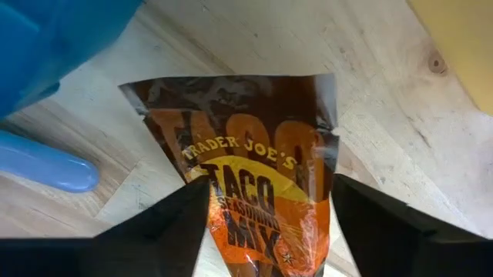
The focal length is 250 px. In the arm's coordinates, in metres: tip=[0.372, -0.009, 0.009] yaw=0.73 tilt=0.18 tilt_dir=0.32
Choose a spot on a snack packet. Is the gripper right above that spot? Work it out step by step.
Snack packet: at (240, 127)
Spot straight below the gripper: (271, 184)
Error right in the image: about -0.015 m
Error up in the image: about 0.035 m
Image right, in the arm's axes = (cos(yaw), sin(yaw)) = (cos(0.73), sin(0.73)) = (0.745, 0.667)
Image up, in the arm's axes = (-sin(yaw), cos(yaw)) = (-0.667, 0.745)
Move = error right * image right + error up * image up = -0.015 * (0.745, 0.667) + 0.035 * (-0.667, 0.745) = (-0.035, 0.016) m
New position = tip + move = (0.372, -0.009) + (-0.035, 0.016) = (0.337, 0.007) m
Distance to move = sqrt((-0.035)^2 + 0.016^2) = 0.038 m
Lined up (within 0.02 m)? 0.038 >= 0.02, so no
